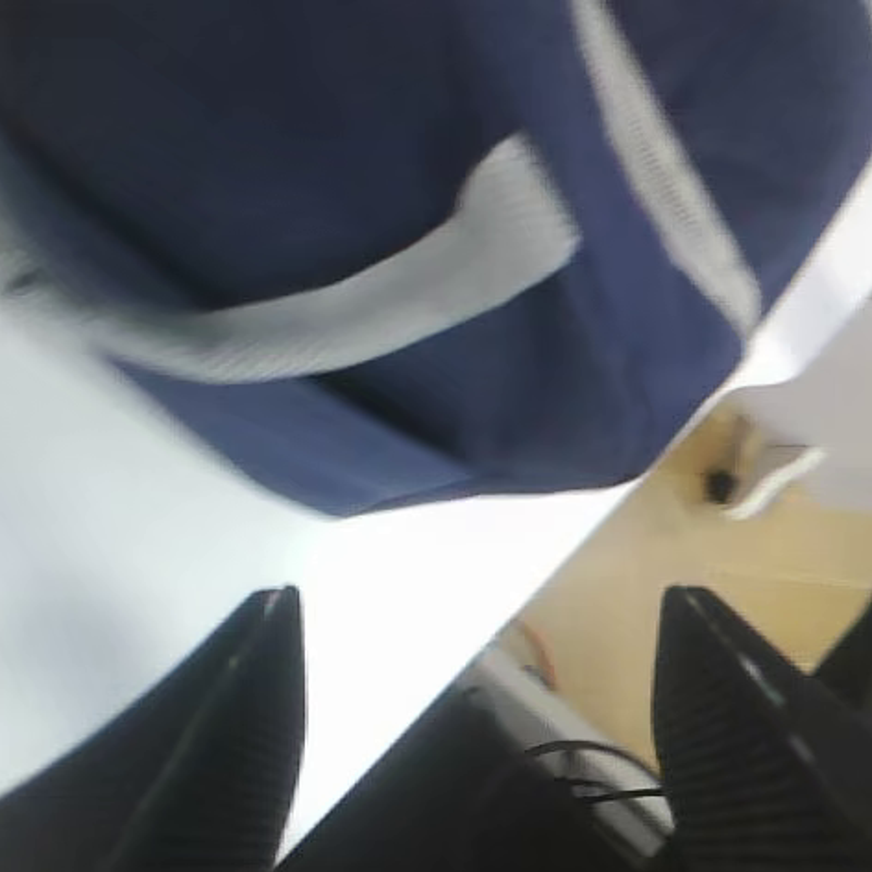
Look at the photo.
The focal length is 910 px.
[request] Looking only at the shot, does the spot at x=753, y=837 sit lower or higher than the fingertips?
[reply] Lower
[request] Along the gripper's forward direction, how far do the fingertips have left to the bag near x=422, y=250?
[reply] About 0.050 m
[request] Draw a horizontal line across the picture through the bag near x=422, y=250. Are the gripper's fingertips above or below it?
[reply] Below
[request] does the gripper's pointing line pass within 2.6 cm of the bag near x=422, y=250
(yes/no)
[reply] No
